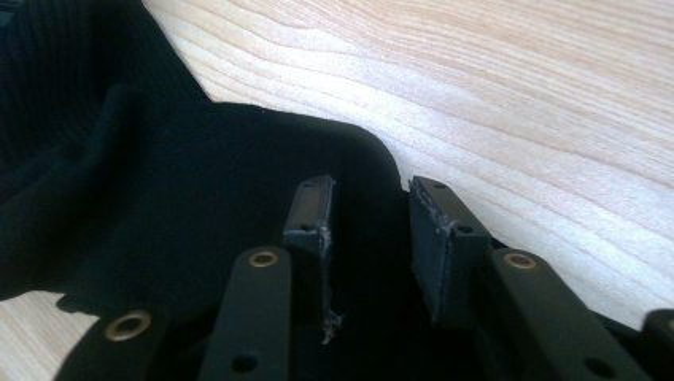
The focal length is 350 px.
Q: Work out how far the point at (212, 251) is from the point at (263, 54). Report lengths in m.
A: Somewhere around 0.088 m.
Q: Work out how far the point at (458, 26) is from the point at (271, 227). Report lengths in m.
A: Somewhere around 0.106 m.
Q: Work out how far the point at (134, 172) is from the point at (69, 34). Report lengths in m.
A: Somewhere around 0.059 m.
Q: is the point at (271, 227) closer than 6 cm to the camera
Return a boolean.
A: false
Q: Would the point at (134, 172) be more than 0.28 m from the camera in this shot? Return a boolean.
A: false
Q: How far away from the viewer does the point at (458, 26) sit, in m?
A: Looks like 0.135 m.
